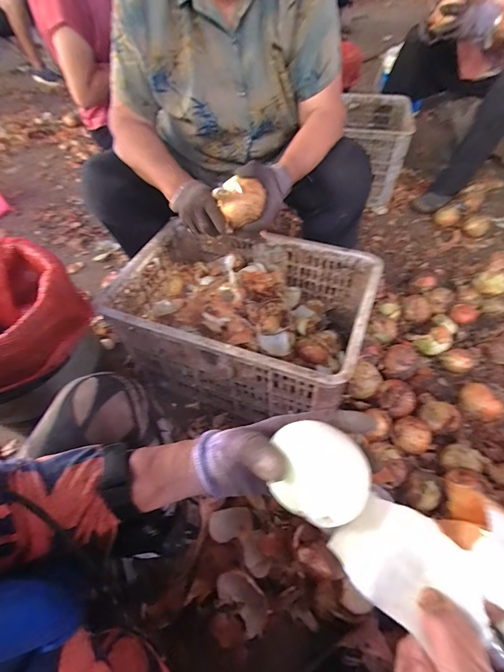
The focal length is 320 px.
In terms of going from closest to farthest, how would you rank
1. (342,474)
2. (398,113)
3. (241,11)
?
(342,474)
(241,11)
(398,113)

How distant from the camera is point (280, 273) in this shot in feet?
2.70

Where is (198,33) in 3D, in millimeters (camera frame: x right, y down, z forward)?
(-98, -554, 606)

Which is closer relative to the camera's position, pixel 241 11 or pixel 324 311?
pixel 241 11

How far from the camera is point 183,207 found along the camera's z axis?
63.4cm

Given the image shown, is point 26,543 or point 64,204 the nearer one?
point 26,543

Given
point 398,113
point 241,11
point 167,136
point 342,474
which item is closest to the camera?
point 342,474

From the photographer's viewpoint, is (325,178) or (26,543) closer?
(26,543)

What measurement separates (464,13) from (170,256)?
109.0 centimetres

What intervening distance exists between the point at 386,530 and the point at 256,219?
1.694ft

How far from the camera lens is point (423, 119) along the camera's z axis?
1.83 metres

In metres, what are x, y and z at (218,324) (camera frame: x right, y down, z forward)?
(-0.075, -0.025, 0.717)

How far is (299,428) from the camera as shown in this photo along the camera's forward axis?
0.27m

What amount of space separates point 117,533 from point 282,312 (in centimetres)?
56.3

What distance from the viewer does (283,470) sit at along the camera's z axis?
0.779ft

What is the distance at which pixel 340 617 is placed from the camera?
21.02 inches

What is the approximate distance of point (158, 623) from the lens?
557mm

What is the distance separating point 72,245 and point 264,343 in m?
0.92

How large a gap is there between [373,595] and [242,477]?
0.13 meters

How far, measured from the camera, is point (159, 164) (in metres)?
0.68

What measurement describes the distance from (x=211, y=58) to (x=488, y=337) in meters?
0.91

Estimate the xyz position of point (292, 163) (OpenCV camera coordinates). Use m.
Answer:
(0.078, -0.331, 0.628)

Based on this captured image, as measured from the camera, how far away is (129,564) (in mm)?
367
